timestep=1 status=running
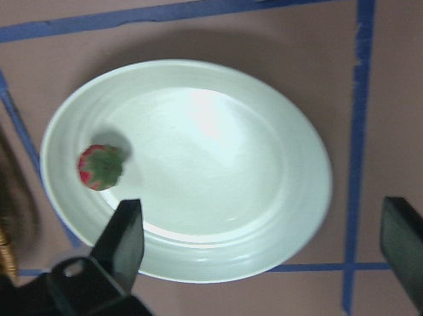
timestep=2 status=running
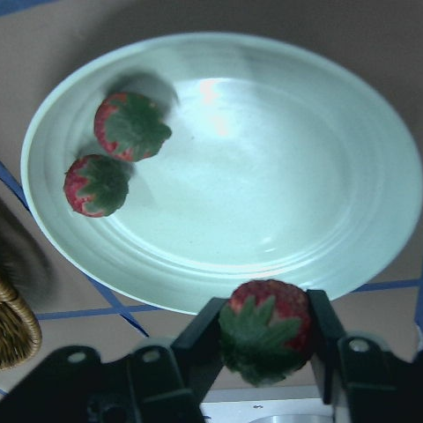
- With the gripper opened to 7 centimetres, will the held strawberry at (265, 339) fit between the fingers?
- Yes
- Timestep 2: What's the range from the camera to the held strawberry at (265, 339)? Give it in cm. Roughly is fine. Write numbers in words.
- Twelve centimetres
